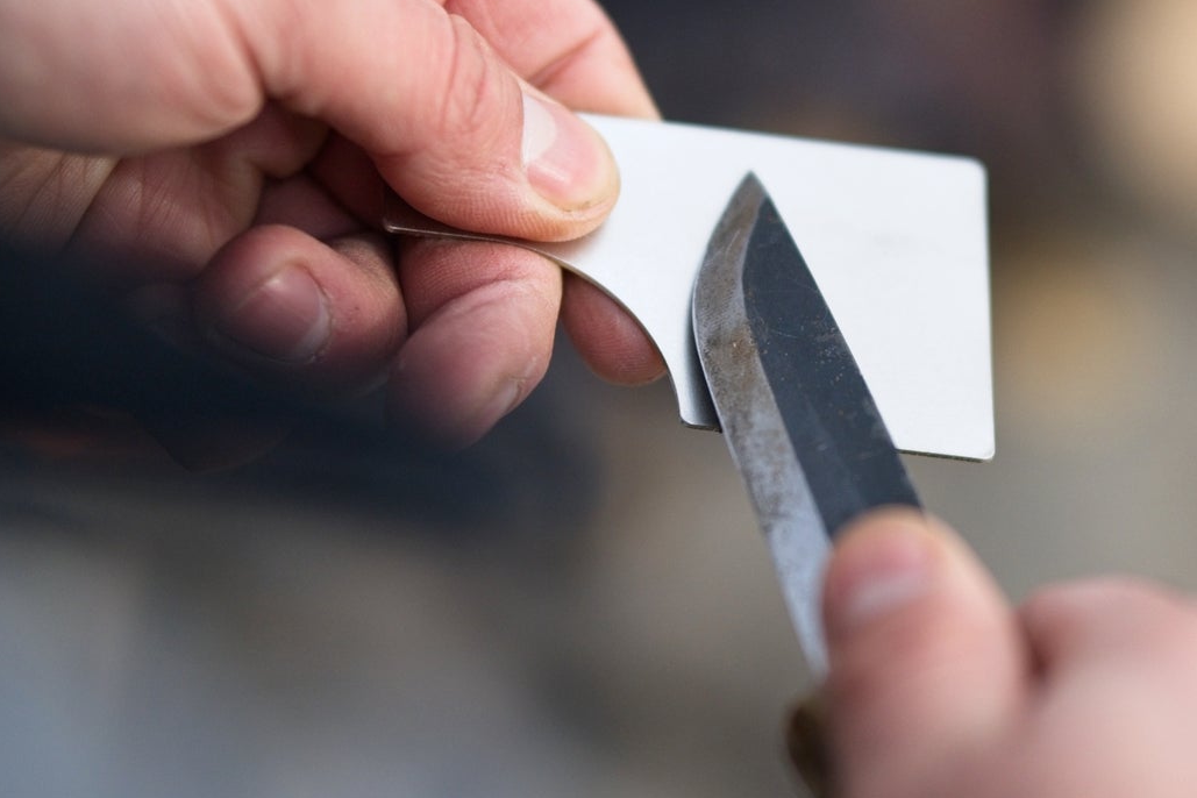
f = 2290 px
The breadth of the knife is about 2.0 cm.
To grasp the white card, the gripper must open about 4.6 cm.
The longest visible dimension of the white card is 9.0 cm.
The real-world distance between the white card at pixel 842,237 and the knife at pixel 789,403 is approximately 5.0 cm.
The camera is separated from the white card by 34.1 cm.
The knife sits 29.9 cm from the camera.
